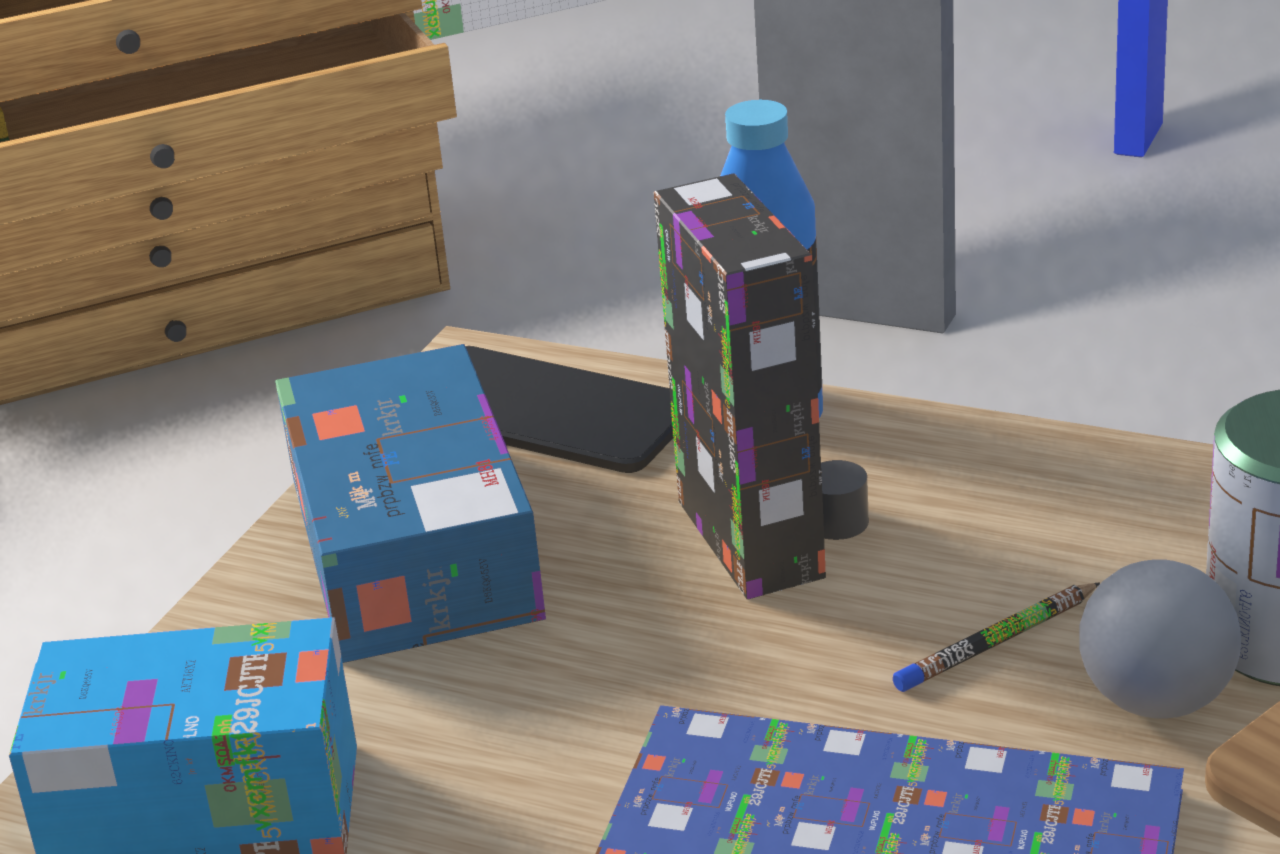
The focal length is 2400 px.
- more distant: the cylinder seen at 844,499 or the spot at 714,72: spot at 714,72
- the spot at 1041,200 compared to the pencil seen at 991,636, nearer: pencil seen at 991,636
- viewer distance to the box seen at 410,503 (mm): 1094
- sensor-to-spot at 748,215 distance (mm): 1069
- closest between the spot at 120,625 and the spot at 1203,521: spot at 1203,521
